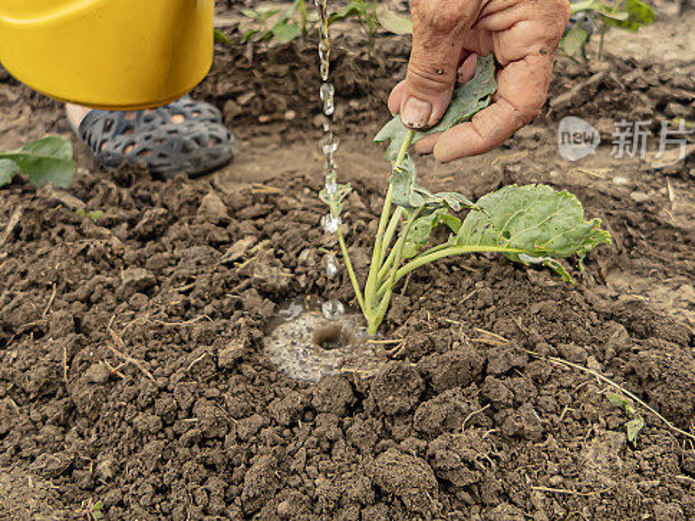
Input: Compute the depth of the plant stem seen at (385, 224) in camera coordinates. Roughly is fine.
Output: roughly 70 cm
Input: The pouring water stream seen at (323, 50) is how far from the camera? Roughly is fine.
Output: roughly 69 cm
